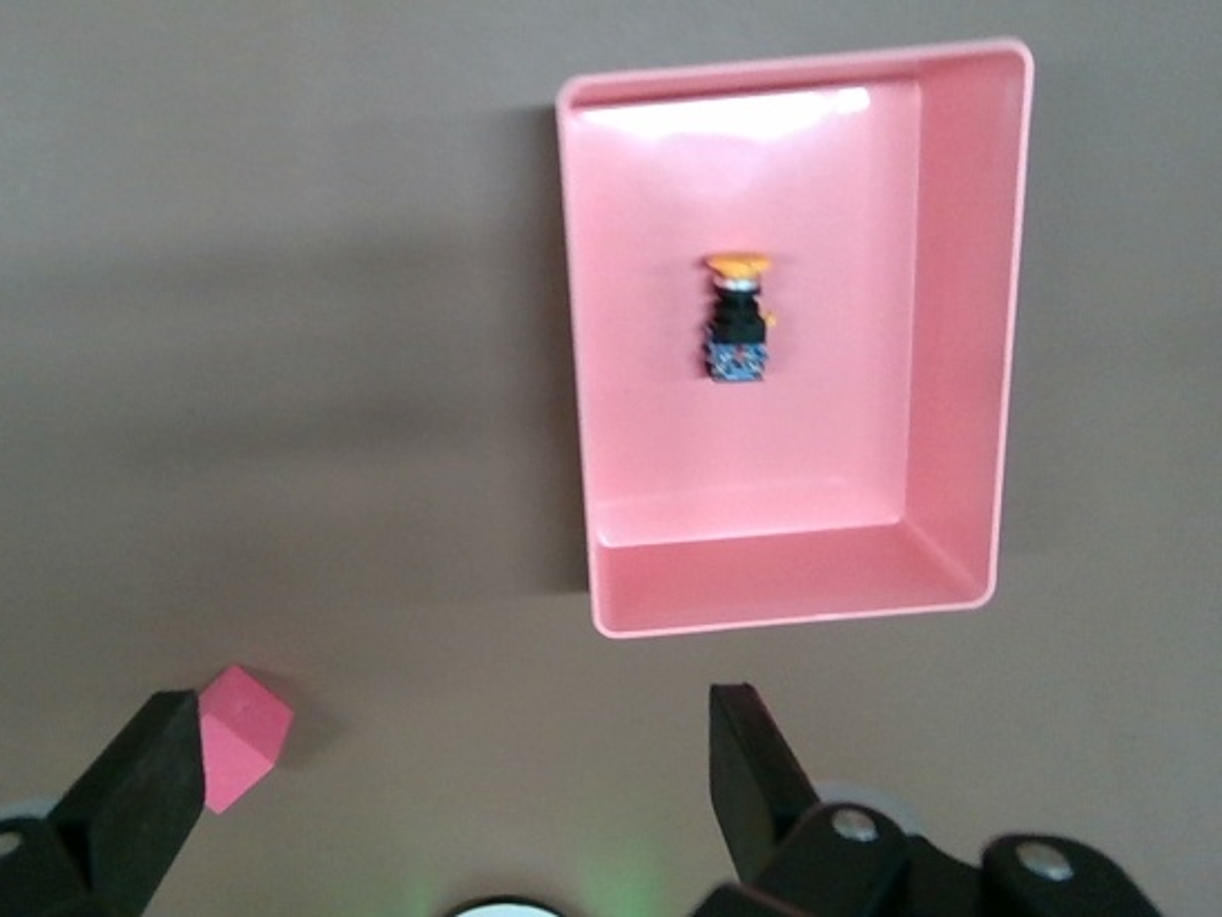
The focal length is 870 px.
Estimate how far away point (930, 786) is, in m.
0.672
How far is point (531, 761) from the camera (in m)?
0.664
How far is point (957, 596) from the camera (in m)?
0.526
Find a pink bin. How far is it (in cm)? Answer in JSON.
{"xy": [823, 491], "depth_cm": 60.3}
